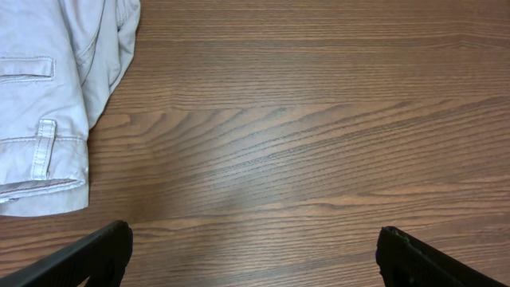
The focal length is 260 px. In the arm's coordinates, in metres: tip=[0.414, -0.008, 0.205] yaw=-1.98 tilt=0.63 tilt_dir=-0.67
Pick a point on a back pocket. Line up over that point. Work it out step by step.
Back pocket: pixel (20, 68)
Where the gripper would land: (221, 199)
Error right in the image ≈ -0.187 m
Error up in the image ≈ 0.119 m
Image right, in the arm's axes = (cos(yaw), sin(yaw)) = (cos(-1.98), sin(-1.98)) = (-0.398, -0.917)
Image up, in the arm's axes = (-sin(yaw), cos(yaw)) = (0.917, -0.398)
Move = error right × image right + error up × image up = -0.187 × (-0.398, -0.917) + 0.119 × (0.917, -0.398) = (0.184, 0.124) m
New position = tip + move = (0.414, -0.008) + (0.184, 0.124) = (0.598, 0.116) m
Distance to move = √(0.184² + 0.124²) = 0.222 m
Already lined up (within 0.02 m)? 0.222 ≥ 0.02, so no
